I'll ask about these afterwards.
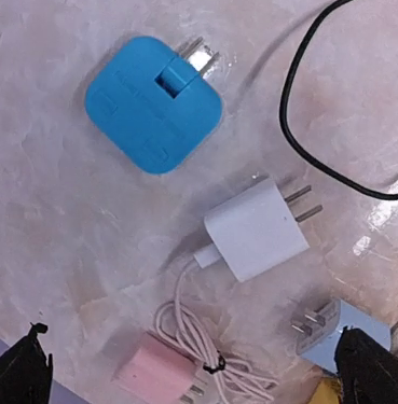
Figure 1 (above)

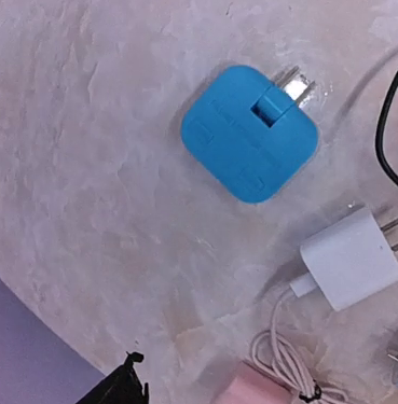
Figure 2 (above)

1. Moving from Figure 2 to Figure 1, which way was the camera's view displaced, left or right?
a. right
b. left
a. right
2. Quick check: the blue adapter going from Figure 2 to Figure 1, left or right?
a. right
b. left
b. left
